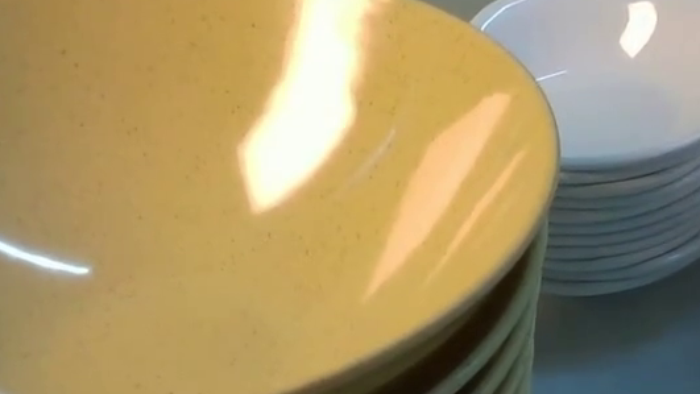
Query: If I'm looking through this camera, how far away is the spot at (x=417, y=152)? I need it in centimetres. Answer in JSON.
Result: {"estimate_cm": 34.9}
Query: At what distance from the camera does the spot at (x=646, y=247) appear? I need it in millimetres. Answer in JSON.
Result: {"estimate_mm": 473}
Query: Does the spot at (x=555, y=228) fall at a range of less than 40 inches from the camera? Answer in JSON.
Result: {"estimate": true}
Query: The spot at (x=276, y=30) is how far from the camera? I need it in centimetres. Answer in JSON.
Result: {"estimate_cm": 38.8}
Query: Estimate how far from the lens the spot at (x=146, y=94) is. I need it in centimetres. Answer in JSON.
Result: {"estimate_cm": 39.1}
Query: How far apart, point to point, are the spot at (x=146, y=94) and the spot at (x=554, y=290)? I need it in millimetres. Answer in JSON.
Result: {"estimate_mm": 189}
